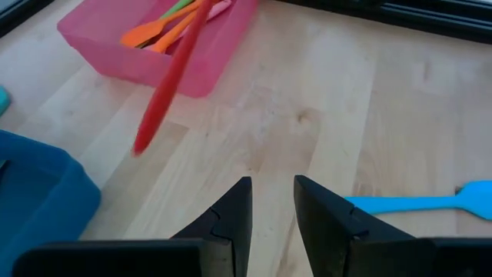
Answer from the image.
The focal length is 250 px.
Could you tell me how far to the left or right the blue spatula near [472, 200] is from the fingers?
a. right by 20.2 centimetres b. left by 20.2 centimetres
a
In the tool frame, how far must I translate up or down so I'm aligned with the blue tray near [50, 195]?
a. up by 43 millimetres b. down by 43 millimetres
b
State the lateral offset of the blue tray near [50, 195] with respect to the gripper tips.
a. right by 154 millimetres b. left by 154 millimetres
b
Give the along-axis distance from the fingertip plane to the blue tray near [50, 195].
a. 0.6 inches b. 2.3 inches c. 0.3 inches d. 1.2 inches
b
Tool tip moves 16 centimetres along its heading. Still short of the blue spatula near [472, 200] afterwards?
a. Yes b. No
b
